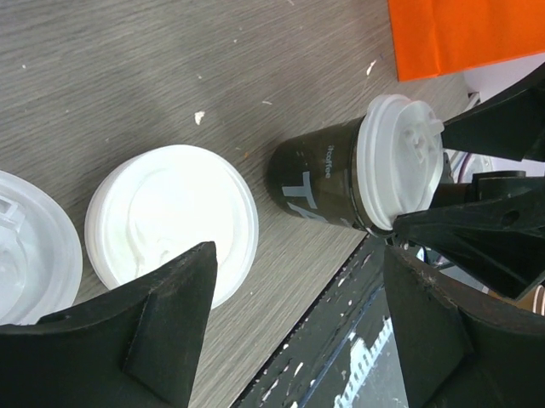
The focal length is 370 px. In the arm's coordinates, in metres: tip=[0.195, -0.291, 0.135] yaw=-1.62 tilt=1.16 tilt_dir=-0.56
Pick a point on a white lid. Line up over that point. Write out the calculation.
White lid: pixel (173, 201)
Spot straight below the gripper: (158, 241)
Gap right in the picture ≈ -0.009 m, ignoring height (the point only appears right of the landing spot because of the viewpoint)
Gap up in the picture ≈ 0.023 m
Picture right, in the arm's axes = (cos(yaw), sin(yaw)) = (cos(-1.62), sin(-1.62)) = (-0.049, -0.999)
Picture up, in the arm's axes = (-sin(yaw), cos(yaw)) = (0.999, -0.049)
Move = gap right * picture right + gap up * picture up = -0.009 * (-0.049, -0.999) + 0.023 * (0.999, -0.049) = (0.023, 0.008) m
New position = tip + move = (0.195, -0.291) + (0.023, 0.008) = (0.218, -0.283) m
Distance to move = sqrt(0.023^2 + 0.008^2) = 0.024 m
Already lined up (within 0.02 m)? 0.024 >= 0.02, so no
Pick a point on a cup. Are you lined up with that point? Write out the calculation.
Cup: pixel (353, 173)
Spot straight below the gripper: (158, 241)
Gap right in the picture ≈ 0.071 m
Gap up in the picture ≈ 0.041 m
Picture right, in the arm's axes = (cos(yaw), sin(yaw)) = (cos(-1.62), sin(-1.62)) = (-0.049, -0.999)
Picture up, in the arm's axes = (-sin(yaw), cos(yaw)) = (0.999, -0.049)
Move = gap right * picture right + gap up * picture up = 0.071 * (-0.049, -0.999) + 0.041 * (0.999, -0.049) = (0.037, -0.073) m
New position = tip + move = (0.195, -0.291) + (0.037, -0.073) = (0.232, -0.364) m
Distance to move = sqrt(0.037^2 + (-0.073)^2) = 0.082 m
Lined up (within 0.02 m)? 0.082 >= 0.02, so no
